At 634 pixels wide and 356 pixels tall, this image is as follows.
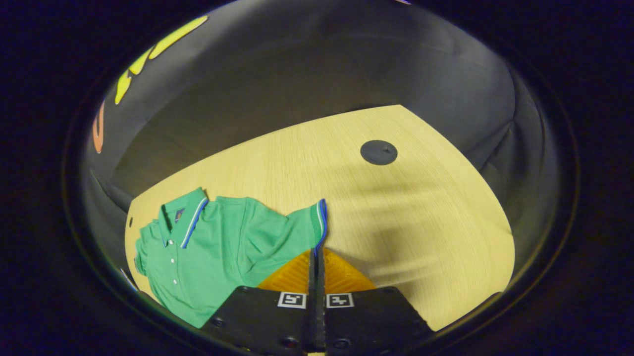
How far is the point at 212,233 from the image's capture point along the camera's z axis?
18.1cm

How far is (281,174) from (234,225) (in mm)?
109

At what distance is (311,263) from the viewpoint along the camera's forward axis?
0.359 feet

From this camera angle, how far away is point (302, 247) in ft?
0.52

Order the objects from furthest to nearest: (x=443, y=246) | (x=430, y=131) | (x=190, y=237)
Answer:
1. (x=430, y=131)
2. (x=190, y=237)
3. (x=443, y=246)

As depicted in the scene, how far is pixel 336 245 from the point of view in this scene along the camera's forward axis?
6.03 inches

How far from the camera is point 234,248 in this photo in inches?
6.41

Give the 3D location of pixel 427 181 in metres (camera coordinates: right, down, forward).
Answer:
(0.148, -0.001, 0.177)

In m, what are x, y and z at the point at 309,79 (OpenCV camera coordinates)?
(-0.014, -0.197, 0.216)

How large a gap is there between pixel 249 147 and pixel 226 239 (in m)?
0.21

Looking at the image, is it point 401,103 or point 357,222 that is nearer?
point 357,222

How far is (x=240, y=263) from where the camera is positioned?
0.490ft

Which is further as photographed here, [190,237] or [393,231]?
[190,237]

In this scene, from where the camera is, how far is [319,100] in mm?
265

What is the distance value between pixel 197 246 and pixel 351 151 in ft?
0.96

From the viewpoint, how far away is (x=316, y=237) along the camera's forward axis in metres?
0.16

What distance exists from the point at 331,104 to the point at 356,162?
0.525 ft
